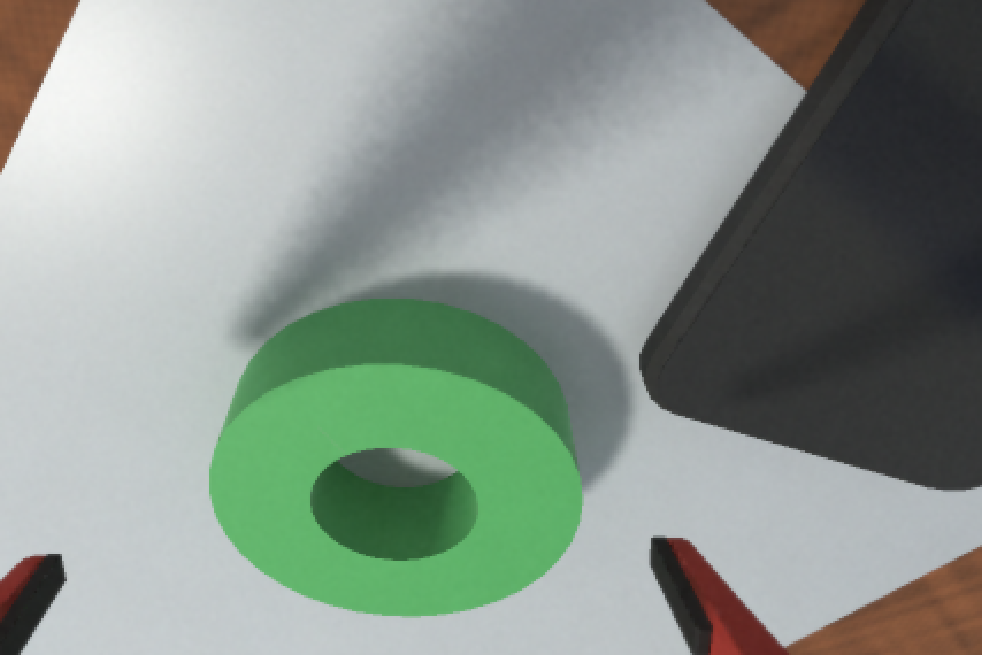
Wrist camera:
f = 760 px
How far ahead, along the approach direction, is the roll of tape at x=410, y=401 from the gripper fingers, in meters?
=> About 0.015 meters, forward only.
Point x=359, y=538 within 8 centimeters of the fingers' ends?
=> yep
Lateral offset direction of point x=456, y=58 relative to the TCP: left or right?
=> Right for point x=456, y=58.
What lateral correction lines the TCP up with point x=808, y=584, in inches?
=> For point x=808, y=584: 4.1 inches to the right.
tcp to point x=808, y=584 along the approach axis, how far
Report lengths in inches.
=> 1.9 inches from the fingertips.
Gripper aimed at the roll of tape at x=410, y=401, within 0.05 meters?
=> yep
